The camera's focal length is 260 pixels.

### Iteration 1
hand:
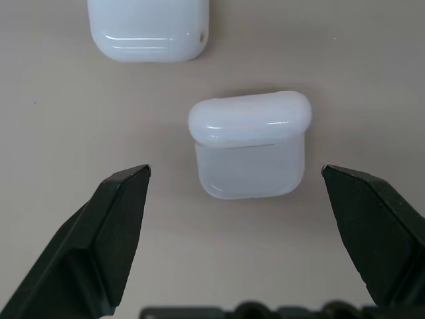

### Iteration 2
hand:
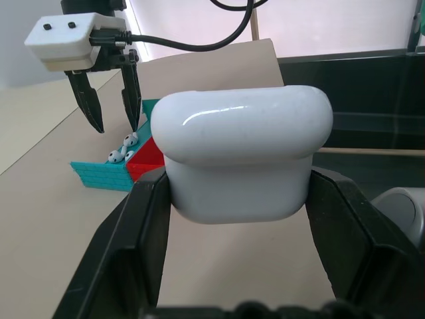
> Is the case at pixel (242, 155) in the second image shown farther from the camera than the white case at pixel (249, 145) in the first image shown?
no
